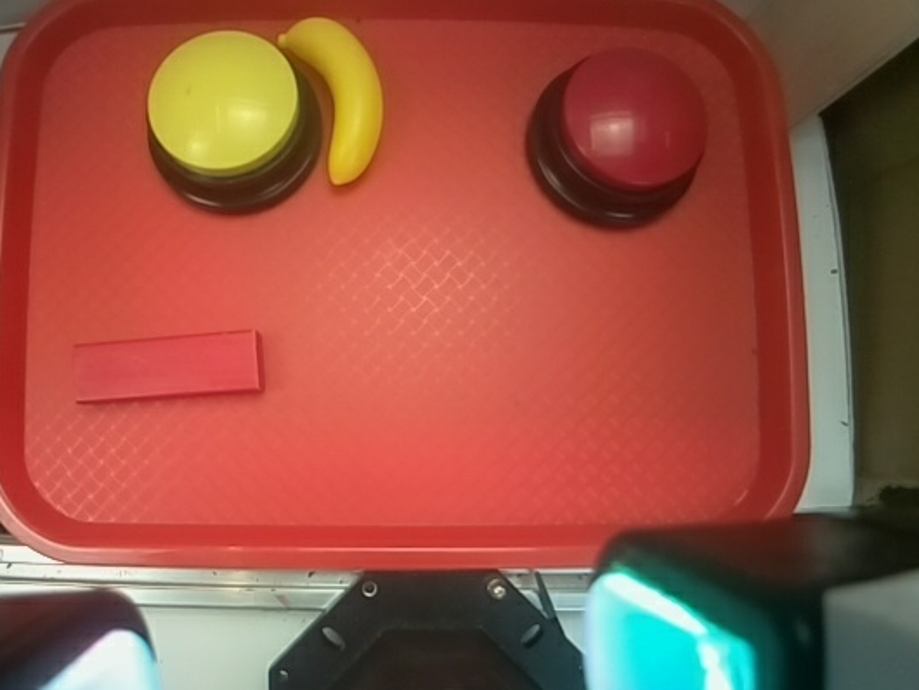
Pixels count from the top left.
From the lens, the red textured tray seen at <545, 465> is about 28.3 cm away.
The actual length of the small flat red rectangular block seen at <167, 366> is close to 9.3 cm.
In reality, the small flat red rectangular block seen at <167, 366> is 2.9 cm wide.
